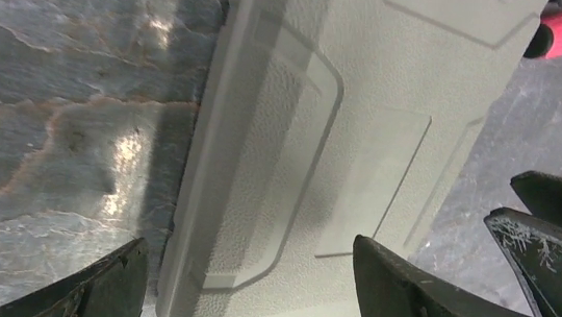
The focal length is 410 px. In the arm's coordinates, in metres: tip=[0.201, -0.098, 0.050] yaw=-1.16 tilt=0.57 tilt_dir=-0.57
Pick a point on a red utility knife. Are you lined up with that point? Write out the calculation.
Red utility knife: pixel (557, 38)
Going straight down, the gripper lands at: (249, 250)
Offset right in the picture: about 0.195 m
Offset up in the picture: about 0.054 m
Picture right, in the arm's axes = (cos(yaw), sin(yaw)) = (cos(-1.16), sin(-1.16)) = (0.399, -0.917)
Picture up, in the arm's axes = (-sin(yaw), cos(yaw)) = (0.917, 0.399)
Move = offset right * picture right + offset up * picture up = 0.195 * (0.399, -0.917) + 0.054 * (0.917, 0.399) = (0.127, -0.157) m
New position = tip + move = (0.201, -0.098) + (0.127, -0.157) = (0.328, -0.255) m
Length of the move = sqrt(0.127^2 + (-0.157)^2) = 0.202 m
Lined up (within 0.02 m)? 0.202 >= 0.02, so no
